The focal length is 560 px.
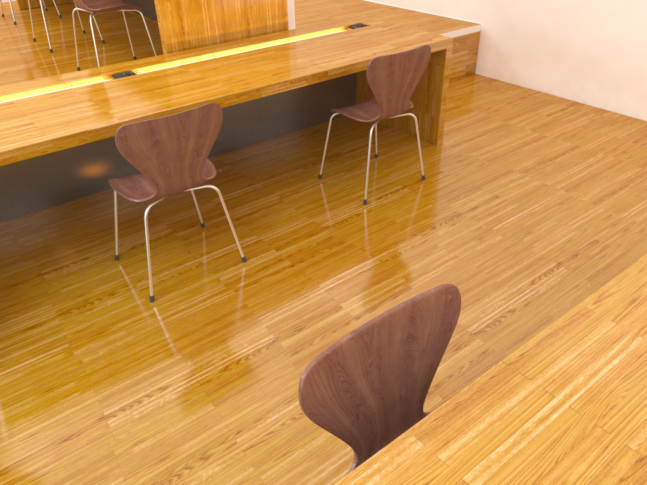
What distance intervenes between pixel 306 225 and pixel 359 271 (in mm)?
426

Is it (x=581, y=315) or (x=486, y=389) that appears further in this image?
(x=581, y=315)

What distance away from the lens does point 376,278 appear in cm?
223

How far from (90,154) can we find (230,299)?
3.98 feet

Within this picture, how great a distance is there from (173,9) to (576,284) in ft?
7.41

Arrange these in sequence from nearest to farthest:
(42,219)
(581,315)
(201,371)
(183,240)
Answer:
(581,315) → (201,371) → (183,240) → (42,219)

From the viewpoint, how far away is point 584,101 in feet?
12.6

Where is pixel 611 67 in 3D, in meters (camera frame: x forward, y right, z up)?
(3.61, 1.86, 1.13)

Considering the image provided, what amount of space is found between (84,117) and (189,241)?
673mm

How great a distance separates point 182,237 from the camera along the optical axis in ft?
8.25

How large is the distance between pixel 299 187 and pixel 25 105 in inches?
50.3

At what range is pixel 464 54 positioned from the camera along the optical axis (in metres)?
4.28

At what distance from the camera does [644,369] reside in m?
1.00

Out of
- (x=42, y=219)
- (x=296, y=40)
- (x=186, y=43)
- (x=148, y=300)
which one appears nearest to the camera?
(x=148, y=300)

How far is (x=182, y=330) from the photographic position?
6.55 feet

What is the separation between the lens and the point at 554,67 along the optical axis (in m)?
3.92

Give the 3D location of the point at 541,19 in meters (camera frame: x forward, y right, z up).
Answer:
(3.88, 1.51, 1.54)

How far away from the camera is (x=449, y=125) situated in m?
3.56

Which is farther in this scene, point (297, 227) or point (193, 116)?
point (297, 227)

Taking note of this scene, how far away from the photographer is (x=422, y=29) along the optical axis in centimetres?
413

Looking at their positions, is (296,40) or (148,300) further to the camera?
(296,40)

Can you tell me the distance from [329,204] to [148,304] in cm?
102

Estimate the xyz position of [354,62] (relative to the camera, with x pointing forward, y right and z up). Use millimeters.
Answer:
(2643, 148, 851)
